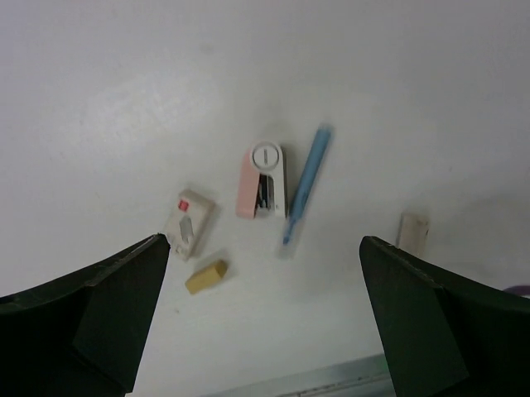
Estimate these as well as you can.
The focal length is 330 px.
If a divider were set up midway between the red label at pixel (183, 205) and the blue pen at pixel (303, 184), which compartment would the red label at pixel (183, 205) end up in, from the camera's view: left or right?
Left
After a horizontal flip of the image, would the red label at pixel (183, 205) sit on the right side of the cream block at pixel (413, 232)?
Yes
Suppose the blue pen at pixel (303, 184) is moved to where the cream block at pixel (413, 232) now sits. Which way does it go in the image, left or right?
Right
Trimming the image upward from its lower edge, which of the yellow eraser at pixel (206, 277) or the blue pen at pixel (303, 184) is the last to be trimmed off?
The blue pen
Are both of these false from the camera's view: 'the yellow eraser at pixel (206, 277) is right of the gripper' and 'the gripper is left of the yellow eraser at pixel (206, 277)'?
Yes
